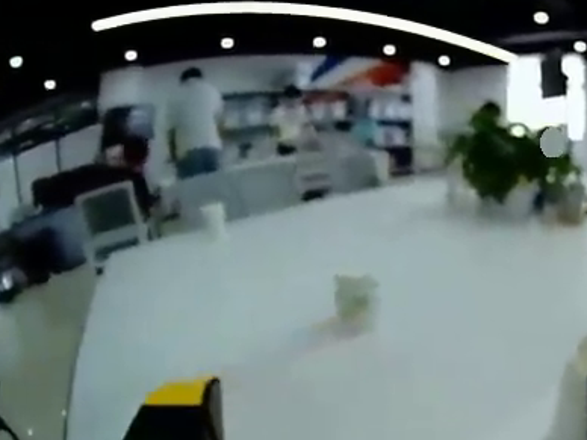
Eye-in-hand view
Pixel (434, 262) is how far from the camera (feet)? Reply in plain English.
Roughly 1.8 ft.
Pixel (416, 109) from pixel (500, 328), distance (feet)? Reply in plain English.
20.4 ft or so.
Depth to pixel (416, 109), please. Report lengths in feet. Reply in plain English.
Estimated at 18.7 ft.
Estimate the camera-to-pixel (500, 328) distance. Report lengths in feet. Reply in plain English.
1.1 ft from the camera.
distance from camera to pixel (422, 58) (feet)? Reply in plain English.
Maybe 18.2 ft.
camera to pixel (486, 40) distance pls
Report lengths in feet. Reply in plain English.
It's 13.2 ft away.
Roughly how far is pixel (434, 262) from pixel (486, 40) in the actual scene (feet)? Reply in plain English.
About 17.7 ft.
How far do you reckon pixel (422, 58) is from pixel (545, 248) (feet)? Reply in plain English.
Around 20.7 ft.
